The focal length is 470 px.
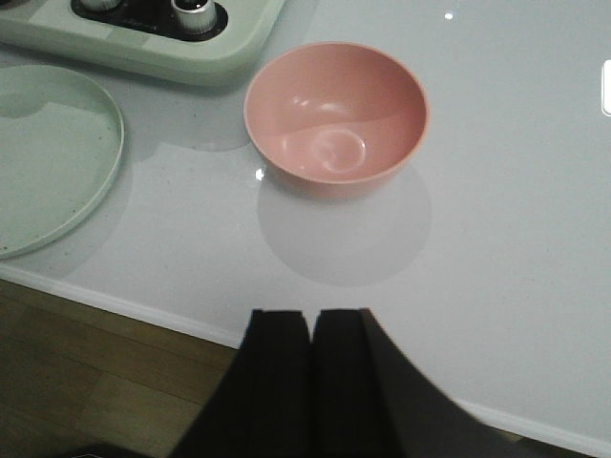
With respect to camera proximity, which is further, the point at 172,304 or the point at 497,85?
the point at 497,85

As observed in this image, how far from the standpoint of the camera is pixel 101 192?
35.0 centimetres

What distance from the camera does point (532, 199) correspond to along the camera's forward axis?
37.6 centimetres

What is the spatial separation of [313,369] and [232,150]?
32.5 cm

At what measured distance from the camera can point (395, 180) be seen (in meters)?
0.385

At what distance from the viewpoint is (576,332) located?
1.064 ft

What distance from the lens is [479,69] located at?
44.8 centimetres

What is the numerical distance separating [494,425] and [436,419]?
26.6cm

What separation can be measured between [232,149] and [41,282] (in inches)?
6.91

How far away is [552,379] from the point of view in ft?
1.015

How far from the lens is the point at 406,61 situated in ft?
1.485

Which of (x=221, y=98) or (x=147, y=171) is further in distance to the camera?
(x=221, y=98)

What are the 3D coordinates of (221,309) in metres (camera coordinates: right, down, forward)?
(-0.058, 0.065, 0.332)

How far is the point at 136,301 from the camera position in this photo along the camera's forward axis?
1.097ft

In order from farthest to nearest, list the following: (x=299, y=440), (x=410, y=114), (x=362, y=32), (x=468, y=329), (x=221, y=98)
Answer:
1. (x=362, y=32)
2. (x=221, y=98)
3. (x=410, y=114)
4. (x=468, y=329)
5. (x=299, y=440)

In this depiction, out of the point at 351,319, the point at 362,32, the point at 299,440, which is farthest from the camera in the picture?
the point at 362,32

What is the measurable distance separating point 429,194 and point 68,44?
0.322 metres

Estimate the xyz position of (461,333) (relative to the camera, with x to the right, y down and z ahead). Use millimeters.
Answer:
(109, 79, 324)

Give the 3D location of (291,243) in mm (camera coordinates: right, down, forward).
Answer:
(-8, 20, 358)

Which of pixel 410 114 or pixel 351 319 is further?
pixel 410 114

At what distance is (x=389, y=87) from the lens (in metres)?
0.383

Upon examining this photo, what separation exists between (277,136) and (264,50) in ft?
0.453

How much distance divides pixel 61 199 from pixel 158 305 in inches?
4.65
